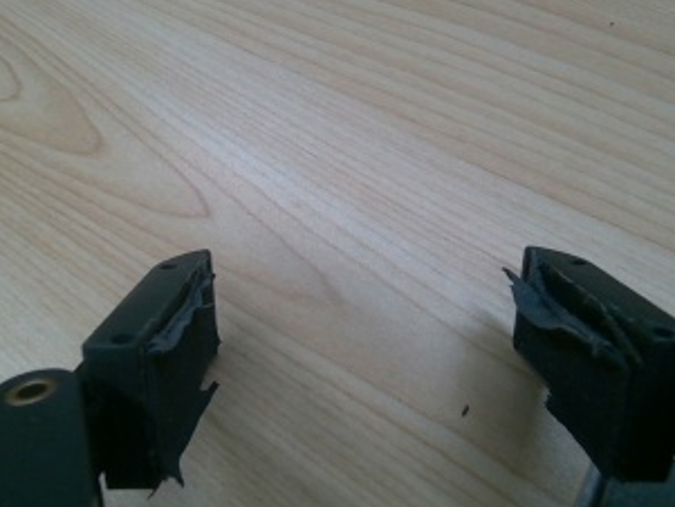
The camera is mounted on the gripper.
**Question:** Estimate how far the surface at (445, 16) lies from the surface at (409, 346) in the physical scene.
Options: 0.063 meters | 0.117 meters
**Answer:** 0.117 meters

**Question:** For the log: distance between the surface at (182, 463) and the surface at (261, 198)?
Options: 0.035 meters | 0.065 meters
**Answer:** 0.065 meters

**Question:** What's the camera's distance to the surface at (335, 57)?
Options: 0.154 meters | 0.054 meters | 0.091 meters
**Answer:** 0.154 meters

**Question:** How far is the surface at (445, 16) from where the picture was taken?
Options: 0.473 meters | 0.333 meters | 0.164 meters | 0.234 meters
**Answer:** 0.164 meters

